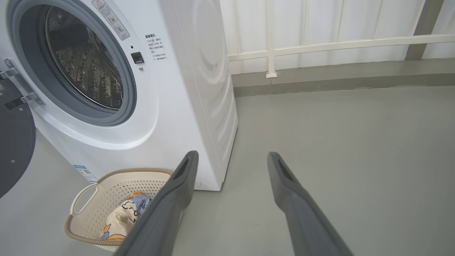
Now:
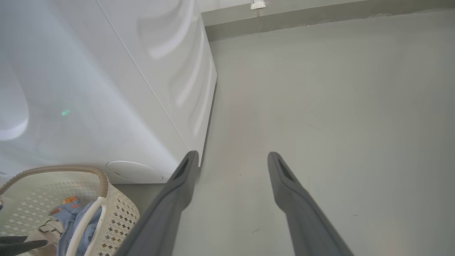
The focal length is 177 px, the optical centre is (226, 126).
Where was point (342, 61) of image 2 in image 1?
[328, 121]
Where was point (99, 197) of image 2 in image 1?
hidden
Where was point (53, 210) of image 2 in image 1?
[128, 198]
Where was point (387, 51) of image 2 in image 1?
[362, 116]
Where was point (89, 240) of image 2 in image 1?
hidden
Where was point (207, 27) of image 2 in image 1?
[234, 87]
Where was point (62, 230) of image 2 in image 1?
[136, 209]
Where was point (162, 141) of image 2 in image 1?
[210, 158]
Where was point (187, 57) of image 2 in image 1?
[224, 113]
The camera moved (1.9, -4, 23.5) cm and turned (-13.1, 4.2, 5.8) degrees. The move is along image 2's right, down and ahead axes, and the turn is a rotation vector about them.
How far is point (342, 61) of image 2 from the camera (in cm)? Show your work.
Same point in image 1: (328, 121)
Lens distortion: small
Without the rotation = (328, 121) rotated by (13.1, -4.2, -5.8) degrees = (312, 71)
Shift in x = 312 − 342 = -30 px
Pixels from centre = 312 − 226 = 86 px
Depth = (focal length × move right − pixels from centre × move ahead) / shift = (177 × 1.9 − 86 × 23.5) / (-30) = (336.3 − 2021) / (-30) = -1684.7 / (-30) = 56.2 cm
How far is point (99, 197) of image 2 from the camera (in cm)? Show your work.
Same point in image 1: hidden, so can't triangulate
Estimated depth ≈ 25.4 cm
